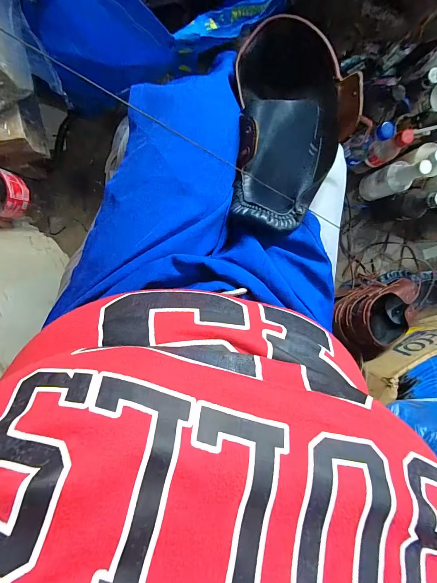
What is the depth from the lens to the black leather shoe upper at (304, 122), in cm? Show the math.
Opposite edges: (294, 14), (287, 232)
Actual size across the view ≈ 24.0 cm
Size in pixels = √((294 - 287)² + (232 - 14)²) = 218 px
Focal length ≈ 290 px
Depth = focal length · actual size / size in pixels = 290 · 24.0 / 218 = 31.9 cm
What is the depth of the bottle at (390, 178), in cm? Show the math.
Opposite edges: (359, 195), (431, 162)
Actual size across the view ≈ 18.5 cm
Size in pixels = √((431 - 359)² + (195 - 162)²) = 79 px
Depth = focal length · actual size / size in pixels = 290 · 18.5 / 79 = 67.9 cm
